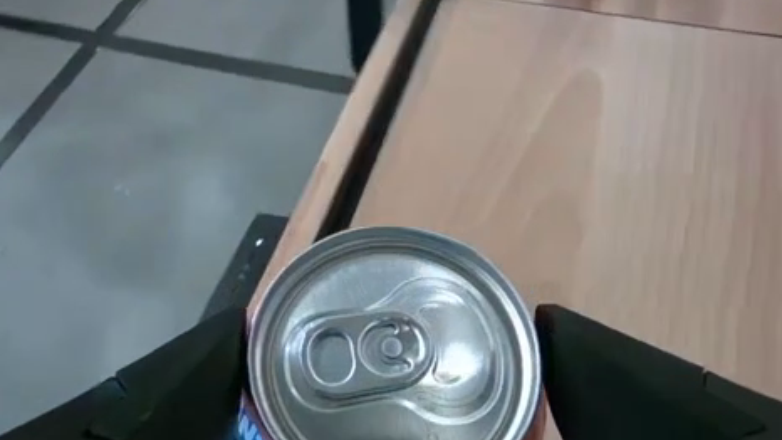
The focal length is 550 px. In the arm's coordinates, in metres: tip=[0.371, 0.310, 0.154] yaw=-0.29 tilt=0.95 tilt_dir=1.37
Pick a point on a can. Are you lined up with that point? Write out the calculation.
Can: at (391, 375)
Spot straight below the gripper: (396, 333)
Offset right in the picture ≈ -0.001 m
Offset up in the picture ≈ -0.014 m
Picture right, in the arm's axes = (cos(yaw), sin(yaw)) = (cos(-0.29), sin(-0.29)) = (0.958, -0.286)
Picture up, in the arm's axes = (-sin(yaw), cos(yaw)) = (0.286, 0.958)
Move = offset right × picture right + offset up × picture up = -0.001 × (0.958, -0.286) + (-0.014) × (0.286, 0.958) = (-0.005, -0.013) m
Target = tip + move = (0.371, 0.310) + (-0.005, -0.013) = (0.366, 0.297) m
Length of the move = √((-0.005)² + (-0.013)²) = 0.014 m
Lined up (within 0.02 m)? 0.014 < 0.02, so yes
